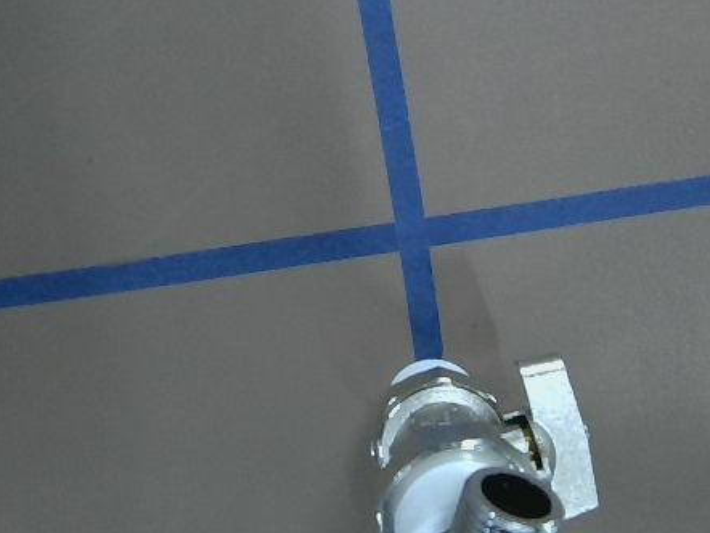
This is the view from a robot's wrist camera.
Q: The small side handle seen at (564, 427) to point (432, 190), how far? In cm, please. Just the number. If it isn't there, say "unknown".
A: 8.7
